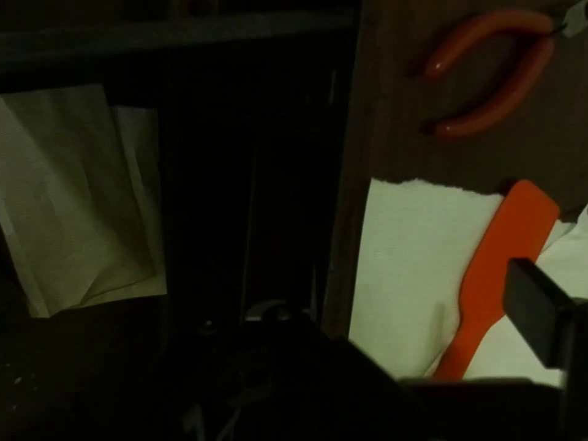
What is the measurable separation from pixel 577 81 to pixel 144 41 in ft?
0.767

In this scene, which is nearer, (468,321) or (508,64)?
(508,64)

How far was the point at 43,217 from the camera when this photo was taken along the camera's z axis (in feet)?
1.171

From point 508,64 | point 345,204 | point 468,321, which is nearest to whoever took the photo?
point 345,204

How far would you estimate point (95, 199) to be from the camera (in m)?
0.373

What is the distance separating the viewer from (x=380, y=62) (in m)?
0.178

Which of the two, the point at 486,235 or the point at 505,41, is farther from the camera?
the point at 486,235

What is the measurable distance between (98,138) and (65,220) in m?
0.069

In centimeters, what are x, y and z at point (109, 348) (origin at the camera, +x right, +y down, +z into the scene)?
(-16.2, 11.4, 41.4)

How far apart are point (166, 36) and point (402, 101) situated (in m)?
0.095

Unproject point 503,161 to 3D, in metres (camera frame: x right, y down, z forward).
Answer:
(0.113, -0.032, 0.233)

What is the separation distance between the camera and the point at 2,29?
0.319 meters

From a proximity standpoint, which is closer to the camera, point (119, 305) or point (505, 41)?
point (505, 41)

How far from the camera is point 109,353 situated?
41.5 centimetres

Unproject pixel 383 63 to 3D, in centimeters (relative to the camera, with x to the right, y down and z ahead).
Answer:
(3.6, -6.3, 17.8)

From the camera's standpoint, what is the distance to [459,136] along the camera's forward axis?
198 millimetres

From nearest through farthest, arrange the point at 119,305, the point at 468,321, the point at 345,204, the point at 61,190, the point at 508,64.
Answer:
1. the point at 345,204
2. the point at 508,64
3. the point at 468,321
4. the point at 61,190
5. the point at 119,305

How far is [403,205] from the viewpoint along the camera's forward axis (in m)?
0.204

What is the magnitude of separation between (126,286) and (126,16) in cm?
21.7

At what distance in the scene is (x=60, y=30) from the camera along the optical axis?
0.144 meters

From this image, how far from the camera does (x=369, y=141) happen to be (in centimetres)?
18.6

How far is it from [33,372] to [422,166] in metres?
0.361

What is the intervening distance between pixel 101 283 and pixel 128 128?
0.428 ft
